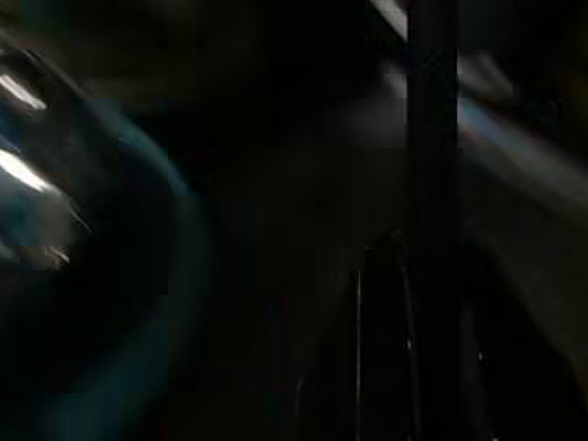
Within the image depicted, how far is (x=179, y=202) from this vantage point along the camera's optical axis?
259 mm

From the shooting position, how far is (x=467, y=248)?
0.284 feet

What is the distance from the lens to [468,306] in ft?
0.27

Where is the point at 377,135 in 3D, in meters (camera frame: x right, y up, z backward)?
(0.054, 0.055, -0.386)

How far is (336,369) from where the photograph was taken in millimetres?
77

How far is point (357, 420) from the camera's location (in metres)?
0.07

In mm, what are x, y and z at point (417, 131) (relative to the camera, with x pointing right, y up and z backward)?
(18, 13, -89)

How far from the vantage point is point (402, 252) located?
88mm

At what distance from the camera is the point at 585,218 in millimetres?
391

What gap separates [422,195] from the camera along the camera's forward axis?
0.296ft

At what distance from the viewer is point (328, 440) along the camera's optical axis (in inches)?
2.78
